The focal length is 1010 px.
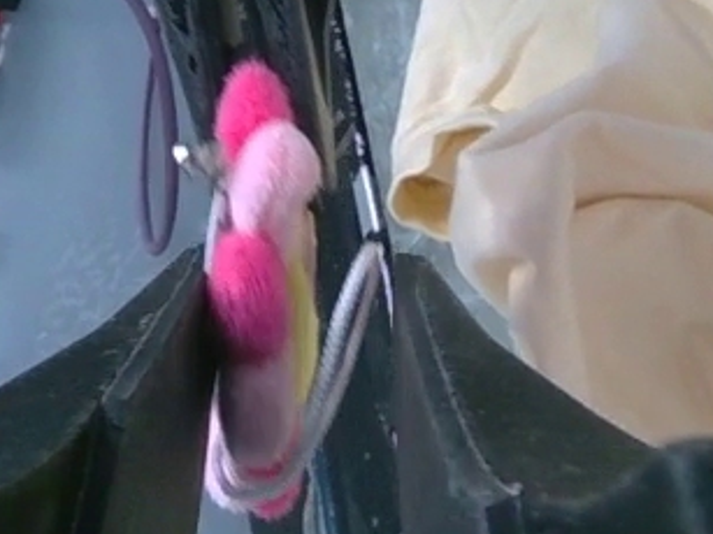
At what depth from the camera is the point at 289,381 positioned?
133 mm

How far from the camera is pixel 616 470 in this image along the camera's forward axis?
0.073m

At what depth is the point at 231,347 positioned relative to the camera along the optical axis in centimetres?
13.1

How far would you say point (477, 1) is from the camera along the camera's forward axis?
37.2 cm

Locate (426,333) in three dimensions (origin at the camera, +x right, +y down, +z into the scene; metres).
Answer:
(0.007, 0.007, 0.107)

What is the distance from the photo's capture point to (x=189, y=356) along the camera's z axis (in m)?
0.117

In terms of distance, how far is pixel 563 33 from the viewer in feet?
1.099

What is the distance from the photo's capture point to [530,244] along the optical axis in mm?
200

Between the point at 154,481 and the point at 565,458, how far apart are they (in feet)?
0.139

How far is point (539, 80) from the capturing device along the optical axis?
34.2cm

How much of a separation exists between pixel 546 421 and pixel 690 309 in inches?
6.34

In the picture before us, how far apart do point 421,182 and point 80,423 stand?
0.924 ft

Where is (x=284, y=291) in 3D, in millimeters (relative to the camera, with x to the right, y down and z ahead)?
(-9, 3, 133)

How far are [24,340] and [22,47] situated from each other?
0.927ft

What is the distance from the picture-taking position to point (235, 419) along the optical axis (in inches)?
5.25

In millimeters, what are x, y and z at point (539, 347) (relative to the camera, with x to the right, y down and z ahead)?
(36, 15, 200)

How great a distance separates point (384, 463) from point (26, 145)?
534mm
